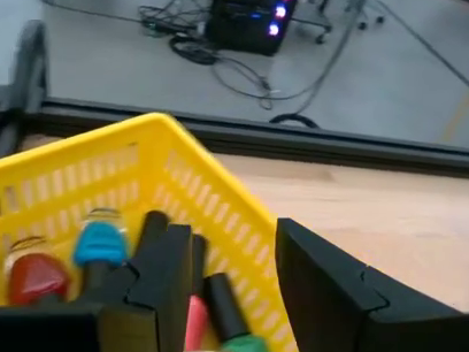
Rotating the picture 90 degrees counterclockwise, which would sit farther right, the dark cap at pixel column 201, row 246 or the black cylindrical cap at pixel column 224, row 312?
The black cylindrical cap
Poking the yellow bin at pixel column 135, row 167 so it moves toward the image's vertical centre line: left or right side?
Left
Suppose a robot drags the yellow bin at pixel column 135, row 167 a little to the left. Relative to the image, is that toward the centre or away from the centre?
Away from the centre
